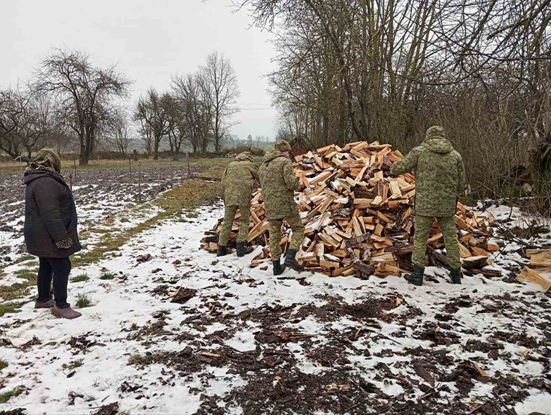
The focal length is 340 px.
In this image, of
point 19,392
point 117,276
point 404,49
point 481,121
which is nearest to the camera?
point 19,392

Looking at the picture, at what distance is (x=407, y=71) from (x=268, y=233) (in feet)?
29.4

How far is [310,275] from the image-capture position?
516 cm

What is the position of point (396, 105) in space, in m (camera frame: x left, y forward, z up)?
(-4.24, 11.84, 3.58)

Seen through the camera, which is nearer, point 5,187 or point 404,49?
point 404,49

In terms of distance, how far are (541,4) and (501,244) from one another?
12.3 feet

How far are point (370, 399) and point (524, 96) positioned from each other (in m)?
6.62

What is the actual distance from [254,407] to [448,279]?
3.60m

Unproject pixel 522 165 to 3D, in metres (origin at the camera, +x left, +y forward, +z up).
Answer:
(-5.51, 7.53, 0.95)

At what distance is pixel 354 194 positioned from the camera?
615cm

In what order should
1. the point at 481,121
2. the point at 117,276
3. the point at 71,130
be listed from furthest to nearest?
the point at 71,130
the point at 481,121
the point at 117,276

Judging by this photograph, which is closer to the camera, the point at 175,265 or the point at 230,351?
the point at 230,351

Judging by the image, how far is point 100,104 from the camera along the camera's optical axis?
30484 millimetres

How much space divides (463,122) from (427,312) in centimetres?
668

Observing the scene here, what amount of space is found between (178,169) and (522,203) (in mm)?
21809

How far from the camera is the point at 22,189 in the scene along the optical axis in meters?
15.0

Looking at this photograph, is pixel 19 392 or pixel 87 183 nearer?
pixel 19 392

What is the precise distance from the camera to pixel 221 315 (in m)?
4.02

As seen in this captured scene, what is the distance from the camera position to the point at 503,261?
5.54m

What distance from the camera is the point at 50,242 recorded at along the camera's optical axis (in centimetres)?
367

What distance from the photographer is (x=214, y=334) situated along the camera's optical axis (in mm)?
3553

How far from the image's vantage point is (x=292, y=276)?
16.9ft

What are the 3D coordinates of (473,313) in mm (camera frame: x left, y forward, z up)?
(-2300, 3916, -1229)
